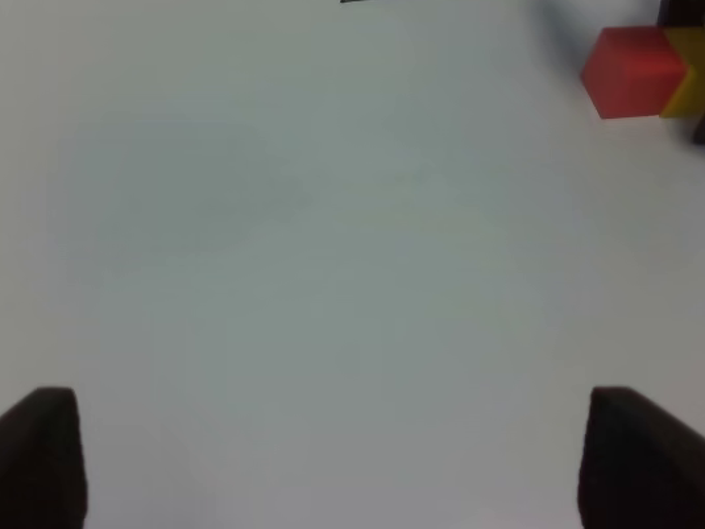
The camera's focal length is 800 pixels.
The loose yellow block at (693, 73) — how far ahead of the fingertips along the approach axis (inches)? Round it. The loose yellow block at (693, 73) is 13 inches ahead.
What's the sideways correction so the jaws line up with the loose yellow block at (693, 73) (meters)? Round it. Roughly 0.21 meters to the right for the loose yellow block at (693, 73).
